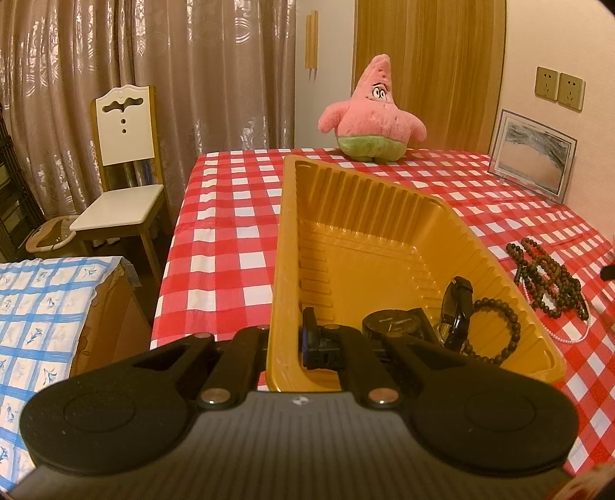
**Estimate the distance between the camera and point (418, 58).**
0.57 metres.

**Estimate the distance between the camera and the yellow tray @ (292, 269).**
0.15 metres.

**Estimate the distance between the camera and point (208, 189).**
0.46 metres.

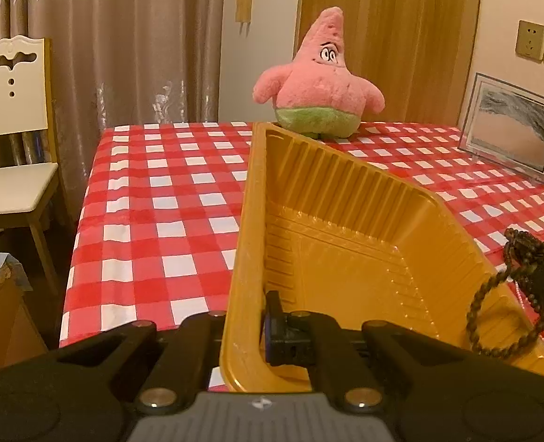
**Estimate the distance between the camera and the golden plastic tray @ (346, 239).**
0.32 metres.

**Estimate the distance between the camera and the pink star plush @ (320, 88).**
0.55 metres.

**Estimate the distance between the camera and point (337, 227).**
0.33 metres.

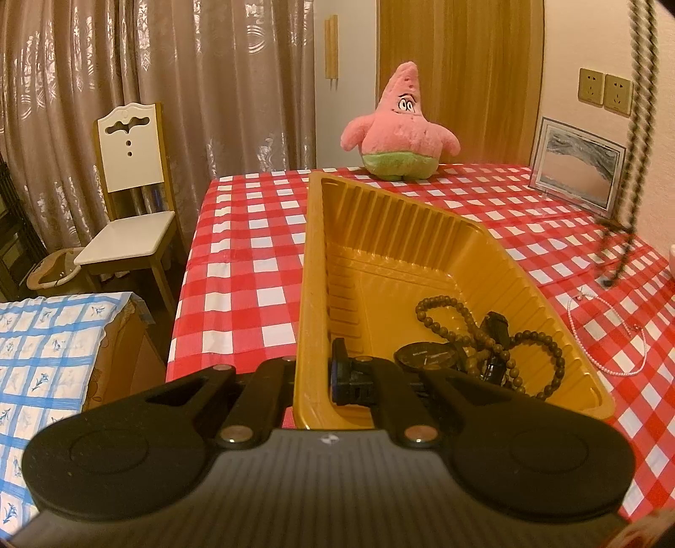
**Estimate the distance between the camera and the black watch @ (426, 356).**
0.21 metres.

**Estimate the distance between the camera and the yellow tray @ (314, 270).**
0.16 metres.

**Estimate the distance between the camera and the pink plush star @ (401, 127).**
0.53 metres.

